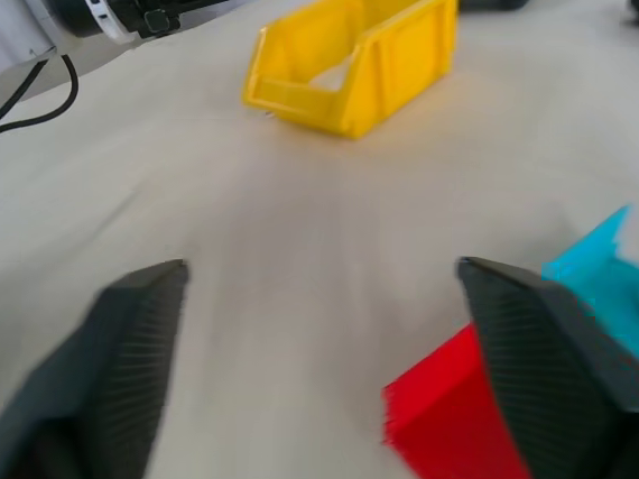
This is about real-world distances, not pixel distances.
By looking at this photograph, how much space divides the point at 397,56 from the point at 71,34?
0.778 feet

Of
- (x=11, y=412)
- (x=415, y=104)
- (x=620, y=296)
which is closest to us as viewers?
(x=11, y=412)

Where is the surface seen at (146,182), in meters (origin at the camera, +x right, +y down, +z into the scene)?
(-0.157, -0.052, 0.394)

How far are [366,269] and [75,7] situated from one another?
240mm

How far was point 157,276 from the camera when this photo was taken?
8.4 centimetres

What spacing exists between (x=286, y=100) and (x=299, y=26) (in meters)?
0.09

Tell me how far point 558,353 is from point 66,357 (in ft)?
0.23

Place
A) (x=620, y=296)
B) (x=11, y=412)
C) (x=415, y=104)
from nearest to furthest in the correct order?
(x=11, y=412), (x=620, y=296), (x=415, y=104)

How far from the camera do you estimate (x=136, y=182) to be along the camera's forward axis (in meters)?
0.40

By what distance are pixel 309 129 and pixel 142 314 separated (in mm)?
362

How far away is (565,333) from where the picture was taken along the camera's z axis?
6.6cm

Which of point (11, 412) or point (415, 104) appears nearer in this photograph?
point (11, 412)

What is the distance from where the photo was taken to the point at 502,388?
0.08 metres

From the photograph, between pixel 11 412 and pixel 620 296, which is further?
pixel 620 296

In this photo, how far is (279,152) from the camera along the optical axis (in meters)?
0.39

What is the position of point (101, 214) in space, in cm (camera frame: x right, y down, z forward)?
(-18.5, -2.1, 36.6)

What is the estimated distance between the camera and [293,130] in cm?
42.0

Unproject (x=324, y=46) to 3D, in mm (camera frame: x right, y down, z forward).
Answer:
(5, -198, 456)

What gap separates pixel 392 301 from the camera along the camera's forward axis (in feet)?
0.78

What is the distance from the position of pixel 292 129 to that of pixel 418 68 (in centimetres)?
12.5

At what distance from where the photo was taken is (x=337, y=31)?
0.46 meters

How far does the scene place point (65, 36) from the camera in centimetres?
27.9
